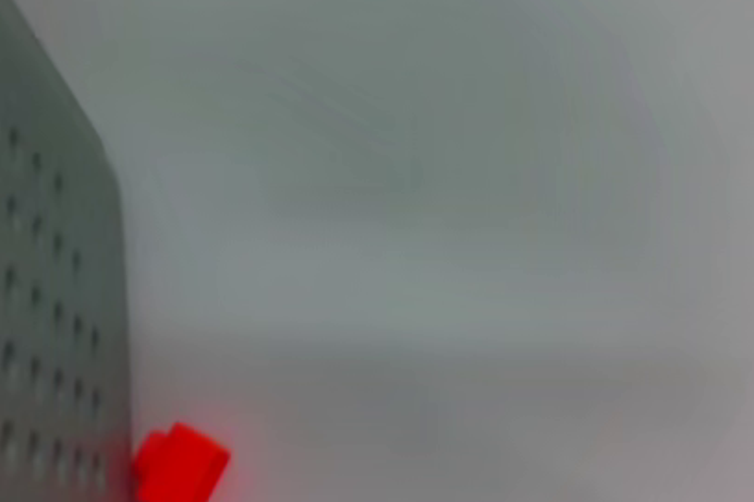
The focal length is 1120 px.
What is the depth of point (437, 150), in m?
0.227
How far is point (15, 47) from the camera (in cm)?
16.0
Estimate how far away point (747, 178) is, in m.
0.217
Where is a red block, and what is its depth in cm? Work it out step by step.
Pixel: (180, 466)
Edges: (138, 452), (211, 490)
Size in the image = sqrt((211 - 138)^2 + (490 - 452)^2) = 82 px
Actual size ≈ 1.5 cm
Depth = focal length * actual size / size in the image = 1120 * 1.5 / 82 = 20.5 cm
